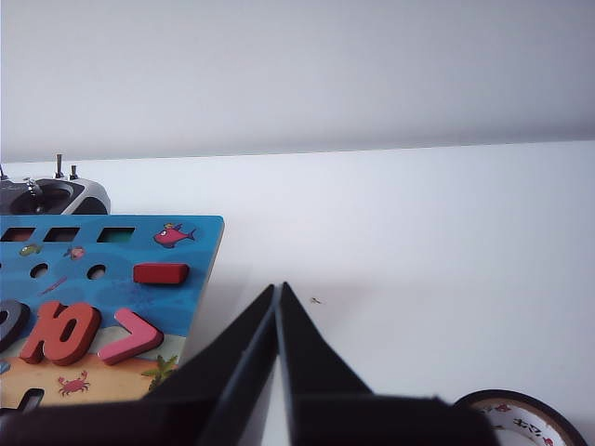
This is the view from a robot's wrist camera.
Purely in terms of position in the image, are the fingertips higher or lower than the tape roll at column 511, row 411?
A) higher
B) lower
A
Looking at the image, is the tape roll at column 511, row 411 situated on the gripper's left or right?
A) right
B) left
A
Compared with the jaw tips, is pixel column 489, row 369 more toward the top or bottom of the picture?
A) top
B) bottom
B
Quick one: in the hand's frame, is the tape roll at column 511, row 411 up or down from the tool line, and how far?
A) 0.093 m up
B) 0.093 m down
B
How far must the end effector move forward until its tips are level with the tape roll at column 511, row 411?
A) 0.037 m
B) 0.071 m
A
